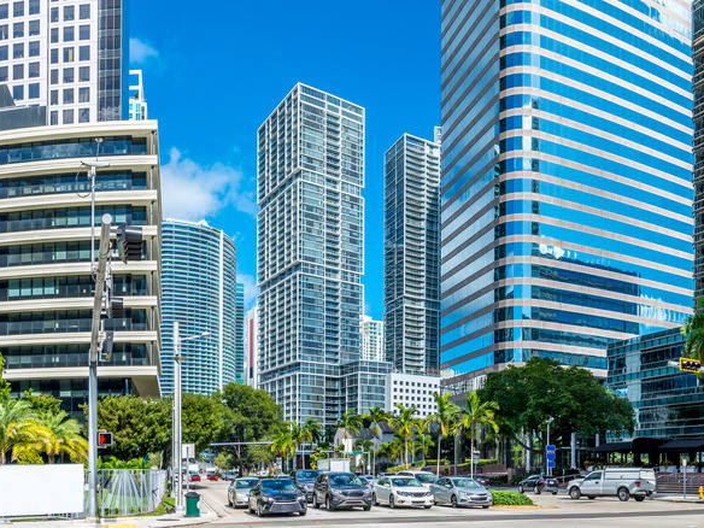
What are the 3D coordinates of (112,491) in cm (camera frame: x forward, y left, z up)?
(3364, 962, -915)

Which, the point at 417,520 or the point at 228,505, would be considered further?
the point at 228,505

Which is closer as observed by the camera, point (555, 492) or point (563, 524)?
point (563, 524)

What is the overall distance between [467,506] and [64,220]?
47.1 m

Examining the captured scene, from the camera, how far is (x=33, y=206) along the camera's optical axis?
72.6 meters

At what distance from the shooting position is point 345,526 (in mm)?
27814

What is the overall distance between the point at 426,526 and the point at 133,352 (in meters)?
49.2

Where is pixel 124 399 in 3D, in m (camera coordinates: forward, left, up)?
(66.04, 17.95, -10.73)

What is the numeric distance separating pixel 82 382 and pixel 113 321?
615 centimetres

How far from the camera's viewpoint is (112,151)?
242 feet

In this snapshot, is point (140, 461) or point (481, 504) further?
point (140, 461)

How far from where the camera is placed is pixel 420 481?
4270 centimetres

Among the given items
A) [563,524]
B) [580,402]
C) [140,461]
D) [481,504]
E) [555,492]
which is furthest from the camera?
[580,402]

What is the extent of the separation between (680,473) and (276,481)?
42175 millimetres

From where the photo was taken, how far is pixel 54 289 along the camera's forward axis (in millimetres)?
72429

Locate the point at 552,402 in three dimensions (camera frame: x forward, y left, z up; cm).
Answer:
(7183, -1765, -1213)

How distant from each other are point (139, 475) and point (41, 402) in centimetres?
3272

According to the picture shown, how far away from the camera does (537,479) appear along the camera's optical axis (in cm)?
6266

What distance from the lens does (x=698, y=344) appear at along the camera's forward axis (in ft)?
184

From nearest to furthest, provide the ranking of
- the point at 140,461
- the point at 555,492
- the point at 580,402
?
the point at 140,461
the point at 555,492
the point at 580,402

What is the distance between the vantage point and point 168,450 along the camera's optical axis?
74866mm

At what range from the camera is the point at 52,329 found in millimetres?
71993

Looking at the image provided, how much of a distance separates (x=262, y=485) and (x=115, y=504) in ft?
20.3
